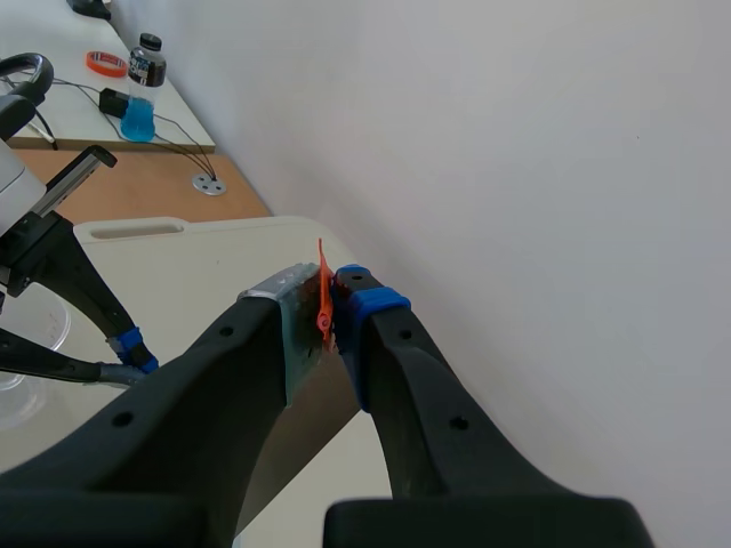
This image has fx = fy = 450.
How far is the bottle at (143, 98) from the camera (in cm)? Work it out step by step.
Actual size ≈ 22.4 cm
Edge pixels: (138, 141), (151, 35)
Size in pixels = √((151 − 138)² + (141 − 35)²) = 107 px
Distance from the camera = focal length × actual size ÷ size in pixels = 450 × 22.4 ÷ 107 = 94.2 cm
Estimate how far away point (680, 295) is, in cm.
50.7
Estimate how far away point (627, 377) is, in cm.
55.9
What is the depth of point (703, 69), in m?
0.456
